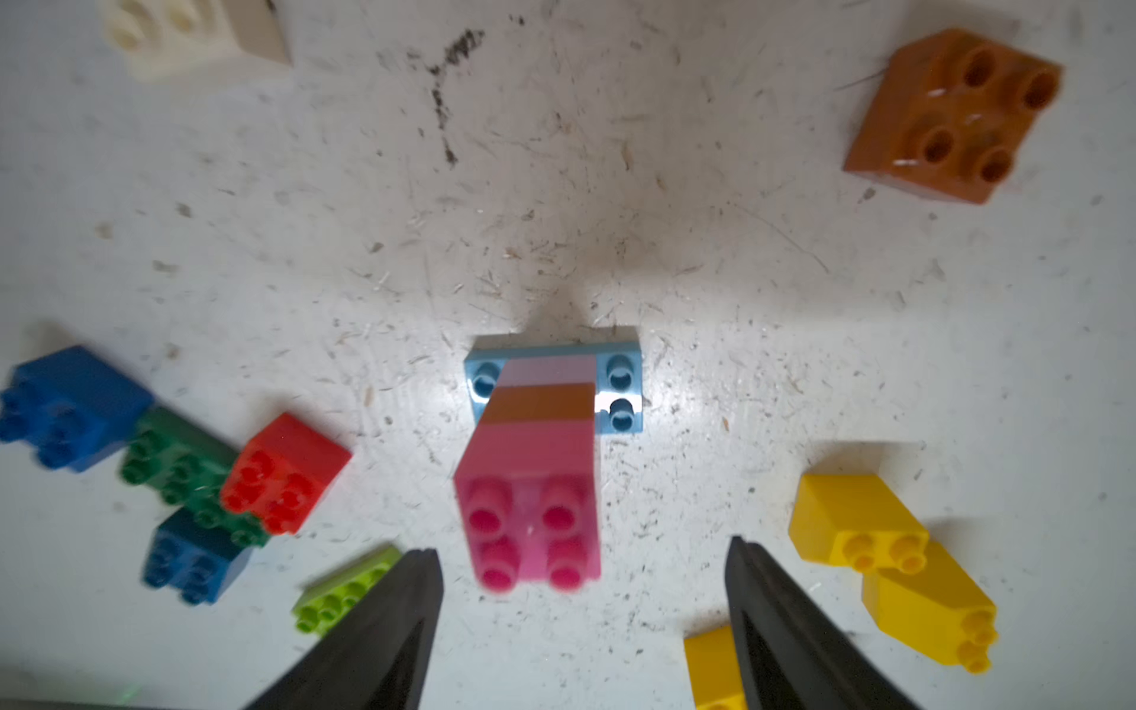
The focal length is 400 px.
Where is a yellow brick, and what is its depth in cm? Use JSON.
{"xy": [854, 528], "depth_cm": 14.1}
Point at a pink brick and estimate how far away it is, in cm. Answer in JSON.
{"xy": [526, 469], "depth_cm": 8.7}
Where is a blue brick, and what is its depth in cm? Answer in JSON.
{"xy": [195, 560], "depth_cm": 16.8}
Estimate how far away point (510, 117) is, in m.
0.13
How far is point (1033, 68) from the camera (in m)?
0.10
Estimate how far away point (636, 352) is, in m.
0.14
